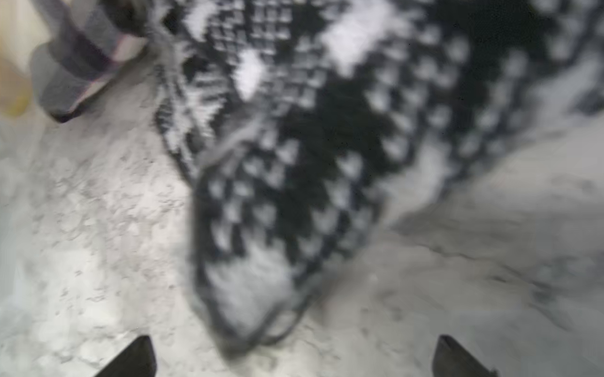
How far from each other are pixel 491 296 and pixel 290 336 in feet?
0.31

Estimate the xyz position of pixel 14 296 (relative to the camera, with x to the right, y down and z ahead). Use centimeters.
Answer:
(-30.7, 10.7, 34.1)

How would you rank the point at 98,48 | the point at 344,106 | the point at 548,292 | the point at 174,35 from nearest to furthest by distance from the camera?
the point at 344,106 → the point at 548,292 → the point at 174,35 → the point at 98,48

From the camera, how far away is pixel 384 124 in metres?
0.09

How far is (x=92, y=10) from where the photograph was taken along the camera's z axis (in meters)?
0.27

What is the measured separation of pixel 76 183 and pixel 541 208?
1.254ft

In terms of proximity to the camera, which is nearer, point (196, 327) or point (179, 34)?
point (179, 34)

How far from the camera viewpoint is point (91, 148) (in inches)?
12.84

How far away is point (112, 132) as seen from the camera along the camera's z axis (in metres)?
0.31

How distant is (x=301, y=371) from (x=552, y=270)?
0.12 m

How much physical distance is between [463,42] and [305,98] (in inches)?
1.79

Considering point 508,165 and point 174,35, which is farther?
point 174,35

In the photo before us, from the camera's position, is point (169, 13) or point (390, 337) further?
point (169, 13)

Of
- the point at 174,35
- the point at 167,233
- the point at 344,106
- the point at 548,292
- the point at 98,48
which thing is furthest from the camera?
the point at 98,48

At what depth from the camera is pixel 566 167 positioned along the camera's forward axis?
0.406 feet

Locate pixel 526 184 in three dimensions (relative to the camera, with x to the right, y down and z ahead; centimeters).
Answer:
(9.0, -0.2, 13.0)

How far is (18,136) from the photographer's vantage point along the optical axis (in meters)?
0.45

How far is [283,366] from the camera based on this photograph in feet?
0.55

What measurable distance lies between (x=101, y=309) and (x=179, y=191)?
0.11 meters

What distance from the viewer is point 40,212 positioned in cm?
35.4

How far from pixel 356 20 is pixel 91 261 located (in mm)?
292

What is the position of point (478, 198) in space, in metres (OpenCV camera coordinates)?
(0.075, 0.004, 0.138)

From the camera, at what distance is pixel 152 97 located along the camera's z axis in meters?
0.29
